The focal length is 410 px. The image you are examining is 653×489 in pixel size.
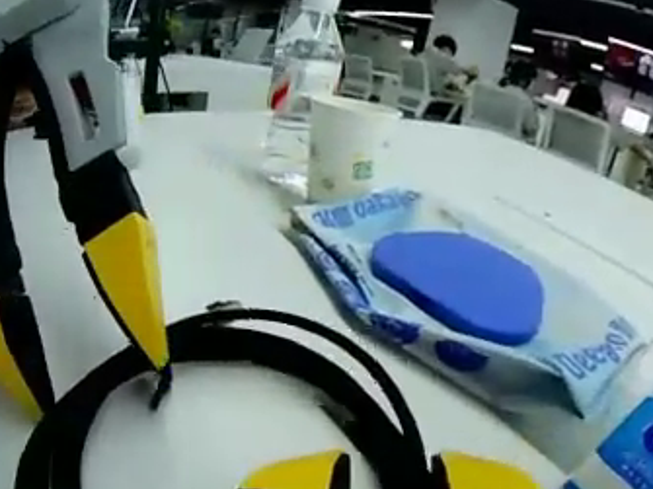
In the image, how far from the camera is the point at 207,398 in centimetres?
14.3

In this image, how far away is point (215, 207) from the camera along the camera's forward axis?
0.311m

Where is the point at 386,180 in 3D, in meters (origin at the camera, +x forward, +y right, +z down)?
(0.435, 0.064, -0.069)

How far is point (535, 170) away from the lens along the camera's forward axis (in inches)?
26.37

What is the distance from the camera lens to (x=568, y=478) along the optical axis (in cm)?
12.1

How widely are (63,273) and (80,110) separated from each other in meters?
0.127

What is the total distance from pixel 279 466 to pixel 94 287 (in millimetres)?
157

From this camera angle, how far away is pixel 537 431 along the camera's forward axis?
0.144 m

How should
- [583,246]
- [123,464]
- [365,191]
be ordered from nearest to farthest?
1. [123,464]
2. [365,191]
3. [583,246]

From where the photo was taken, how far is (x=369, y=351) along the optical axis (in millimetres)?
184

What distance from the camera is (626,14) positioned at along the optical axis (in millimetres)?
3150

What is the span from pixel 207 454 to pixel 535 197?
19.62 inches

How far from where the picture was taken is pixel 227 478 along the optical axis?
4.50 inches

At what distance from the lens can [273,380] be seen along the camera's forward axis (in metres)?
0.158

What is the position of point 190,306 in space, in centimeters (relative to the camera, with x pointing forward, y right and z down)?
(19.6, -6.8, 3.0)

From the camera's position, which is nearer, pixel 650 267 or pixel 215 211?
pixel 215 211

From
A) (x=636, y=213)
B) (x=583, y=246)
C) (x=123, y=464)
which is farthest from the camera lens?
(x=636, y=213)

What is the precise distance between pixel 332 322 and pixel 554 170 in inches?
28.10

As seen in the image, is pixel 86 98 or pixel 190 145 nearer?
pixel 86 98

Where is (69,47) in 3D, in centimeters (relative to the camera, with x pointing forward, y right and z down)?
(11.2, -9.2, -6.9)

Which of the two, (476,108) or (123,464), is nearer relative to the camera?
(123,464)

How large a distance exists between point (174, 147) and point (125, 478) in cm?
41.3

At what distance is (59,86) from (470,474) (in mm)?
171
